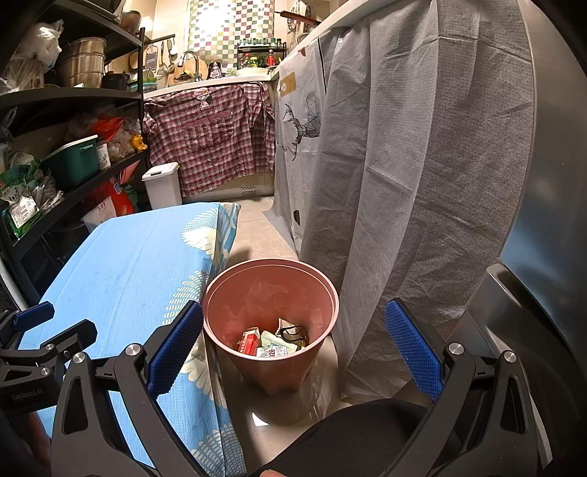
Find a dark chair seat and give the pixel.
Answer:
[367, 429]

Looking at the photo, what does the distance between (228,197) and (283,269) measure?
1157mm

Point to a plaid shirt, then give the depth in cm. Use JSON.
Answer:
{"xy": [217, 139], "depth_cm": 121.6}

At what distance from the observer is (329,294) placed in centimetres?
41.8

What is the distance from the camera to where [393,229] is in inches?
11.64

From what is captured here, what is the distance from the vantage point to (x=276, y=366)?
303 millimetres

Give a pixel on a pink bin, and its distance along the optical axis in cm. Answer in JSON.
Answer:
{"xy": [312, 293], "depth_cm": 47.4}

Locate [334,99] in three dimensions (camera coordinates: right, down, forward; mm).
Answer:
(80, -275, 371)

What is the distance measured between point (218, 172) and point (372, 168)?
3.915 ft

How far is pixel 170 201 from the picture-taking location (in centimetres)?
114.6

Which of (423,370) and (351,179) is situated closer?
(423,370)

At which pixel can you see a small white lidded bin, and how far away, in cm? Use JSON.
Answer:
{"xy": [163, 185], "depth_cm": 107.1}

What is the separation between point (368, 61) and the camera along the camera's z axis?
27.9 cm

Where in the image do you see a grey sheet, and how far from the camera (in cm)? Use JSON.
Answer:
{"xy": [421, 165], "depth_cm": 21.6}

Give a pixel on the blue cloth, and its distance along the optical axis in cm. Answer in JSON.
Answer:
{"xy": [132, 264], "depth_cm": 41.2}

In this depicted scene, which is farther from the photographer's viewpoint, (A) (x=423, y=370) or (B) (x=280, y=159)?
(B) (x=280, y=159)

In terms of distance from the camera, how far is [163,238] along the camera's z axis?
50.5 cm

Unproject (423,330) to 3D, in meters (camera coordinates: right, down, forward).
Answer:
(0.055, 0.038, 0.078)

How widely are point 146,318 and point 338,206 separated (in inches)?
16.44

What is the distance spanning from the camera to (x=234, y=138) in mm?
1243

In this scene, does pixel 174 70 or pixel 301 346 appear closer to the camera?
pixel 301 346

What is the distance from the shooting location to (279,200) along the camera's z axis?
4.130ft

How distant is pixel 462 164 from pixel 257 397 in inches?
24.38
